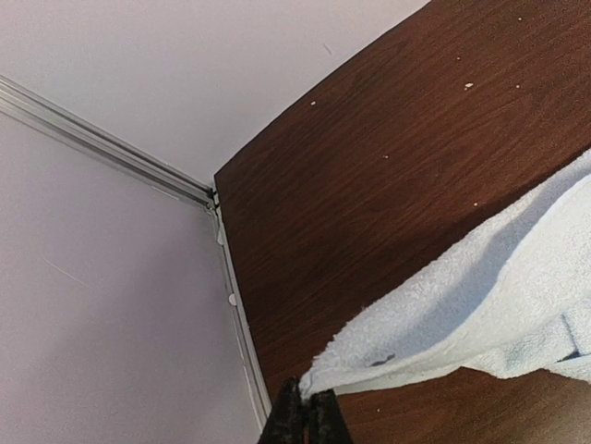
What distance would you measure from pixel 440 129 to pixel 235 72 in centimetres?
27.6

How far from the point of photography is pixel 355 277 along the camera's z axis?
29.5 cm

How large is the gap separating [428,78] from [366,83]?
85 mm

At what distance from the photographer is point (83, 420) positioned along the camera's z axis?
18.8 centimetres

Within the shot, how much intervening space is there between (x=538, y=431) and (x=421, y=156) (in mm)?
272

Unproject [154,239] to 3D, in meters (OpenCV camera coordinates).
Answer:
(-0.205, 0.011, 0.396)

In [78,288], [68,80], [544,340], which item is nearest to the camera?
[544,340]

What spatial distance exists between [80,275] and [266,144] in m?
0.305

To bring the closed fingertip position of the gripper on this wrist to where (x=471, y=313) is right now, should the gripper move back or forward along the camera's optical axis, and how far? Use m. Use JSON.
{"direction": "forward", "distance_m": 0.073}

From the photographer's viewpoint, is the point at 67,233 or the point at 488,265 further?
the point at 67,233

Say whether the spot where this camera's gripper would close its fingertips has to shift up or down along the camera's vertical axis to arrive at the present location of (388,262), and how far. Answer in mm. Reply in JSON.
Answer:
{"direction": "up", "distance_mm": 24}

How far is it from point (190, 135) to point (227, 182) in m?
0.094

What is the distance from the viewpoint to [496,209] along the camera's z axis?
0.233 metres

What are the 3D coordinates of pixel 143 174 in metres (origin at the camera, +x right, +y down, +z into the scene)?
(-0.246, -0.088, 0.431)

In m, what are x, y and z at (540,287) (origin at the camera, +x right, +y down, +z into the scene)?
(0.156, 0.037, 0.161)

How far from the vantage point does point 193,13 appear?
0.975ft

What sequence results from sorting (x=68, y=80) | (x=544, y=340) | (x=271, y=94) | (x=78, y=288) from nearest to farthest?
(x=544, y=340)
(x=78, y=288)
(x=68, y=80)
(x=271, y=94)

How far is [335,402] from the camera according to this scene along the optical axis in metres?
0.075

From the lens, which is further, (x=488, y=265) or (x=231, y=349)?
(x=231, y=349)

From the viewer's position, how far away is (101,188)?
1.162ft

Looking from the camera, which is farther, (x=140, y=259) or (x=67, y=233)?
(x=140, y=259)

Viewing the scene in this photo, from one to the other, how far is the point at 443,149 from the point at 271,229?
22.0 cm

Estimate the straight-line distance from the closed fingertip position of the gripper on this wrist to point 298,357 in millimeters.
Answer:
221

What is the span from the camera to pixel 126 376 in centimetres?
25.3

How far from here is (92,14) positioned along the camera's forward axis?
0.811ft

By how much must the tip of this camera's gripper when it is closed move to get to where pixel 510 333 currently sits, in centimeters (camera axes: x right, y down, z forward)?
(13.1, 1.2, 6.8)

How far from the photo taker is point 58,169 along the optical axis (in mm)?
303
